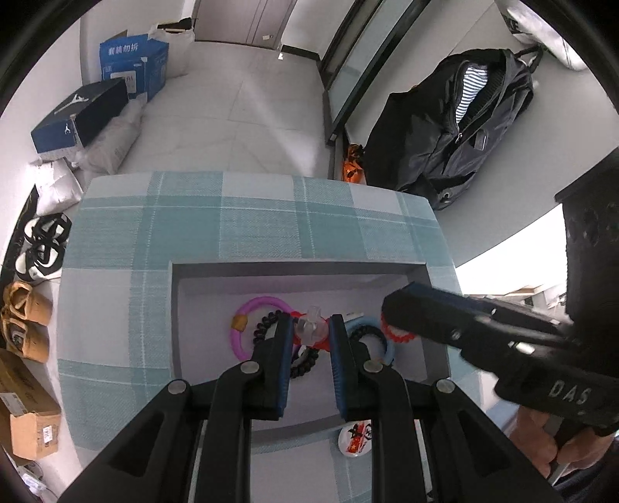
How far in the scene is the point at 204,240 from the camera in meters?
0.180

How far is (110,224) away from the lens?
5.88 inches

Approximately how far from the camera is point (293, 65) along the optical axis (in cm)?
136.9

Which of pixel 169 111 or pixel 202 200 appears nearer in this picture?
pixel 202 200

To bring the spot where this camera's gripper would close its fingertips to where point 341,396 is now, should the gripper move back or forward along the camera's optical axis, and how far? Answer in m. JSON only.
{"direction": "back", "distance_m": 0.061}

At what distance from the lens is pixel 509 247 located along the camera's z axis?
36.1 cm

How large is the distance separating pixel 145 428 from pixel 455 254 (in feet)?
1.831

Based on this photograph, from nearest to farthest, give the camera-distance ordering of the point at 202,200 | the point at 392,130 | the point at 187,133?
the point at 202,200
the point at 392,130
the point at 187,133

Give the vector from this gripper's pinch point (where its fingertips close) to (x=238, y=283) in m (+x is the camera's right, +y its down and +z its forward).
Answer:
(-0.046, -0.022, 0.018)

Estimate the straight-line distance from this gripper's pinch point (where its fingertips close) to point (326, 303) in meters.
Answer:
0.066

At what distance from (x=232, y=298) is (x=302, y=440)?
4.86 inches

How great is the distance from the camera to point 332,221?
0.773ft

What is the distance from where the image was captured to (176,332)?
0.106 metres

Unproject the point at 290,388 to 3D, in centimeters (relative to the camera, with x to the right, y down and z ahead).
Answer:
(-1.4, 9.2, 15.8)

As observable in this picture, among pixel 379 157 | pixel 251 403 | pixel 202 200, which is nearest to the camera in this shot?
pixel 251 403

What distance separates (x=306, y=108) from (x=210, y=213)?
3.977 ft

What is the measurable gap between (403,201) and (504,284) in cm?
75.0

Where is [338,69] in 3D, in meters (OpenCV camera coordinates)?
(0.163, -1.089, 1.002)

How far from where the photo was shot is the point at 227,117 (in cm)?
85.7

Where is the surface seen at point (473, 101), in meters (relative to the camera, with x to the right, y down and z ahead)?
(0.293, -0.289, 0.272)

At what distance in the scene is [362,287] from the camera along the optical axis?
8.18 inches

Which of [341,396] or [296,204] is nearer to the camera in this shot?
[341,396]

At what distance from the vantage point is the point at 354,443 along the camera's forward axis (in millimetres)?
151

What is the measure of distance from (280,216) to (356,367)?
164mm

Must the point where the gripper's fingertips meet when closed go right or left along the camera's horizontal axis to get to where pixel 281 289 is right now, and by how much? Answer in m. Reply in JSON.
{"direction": "left", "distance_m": 0.020}

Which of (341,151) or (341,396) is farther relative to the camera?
(341,151)

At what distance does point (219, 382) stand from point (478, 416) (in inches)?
3.31
